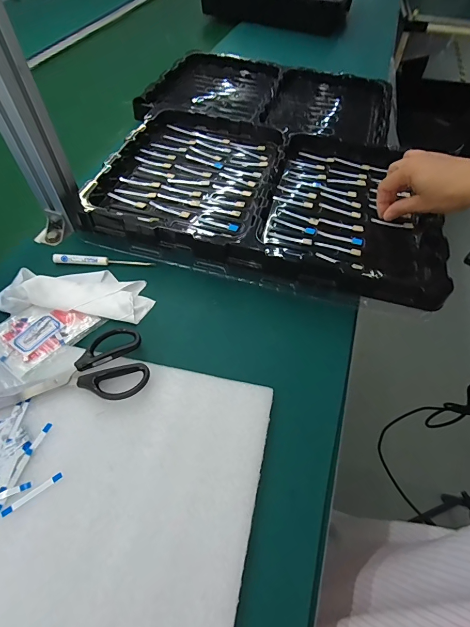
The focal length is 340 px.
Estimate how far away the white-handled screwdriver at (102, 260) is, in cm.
43.8
